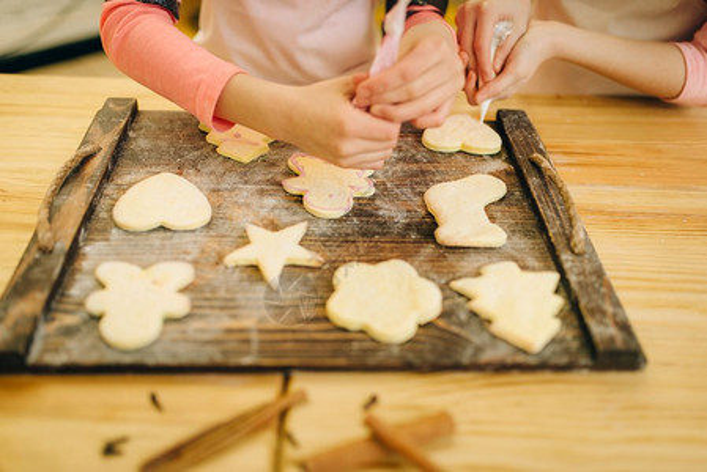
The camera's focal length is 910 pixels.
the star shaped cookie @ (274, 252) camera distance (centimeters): 71
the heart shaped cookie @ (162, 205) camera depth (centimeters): 75
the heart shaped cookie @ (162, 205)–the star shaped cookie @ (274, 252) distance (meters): 0.11
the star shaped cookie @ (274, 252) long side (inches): 3
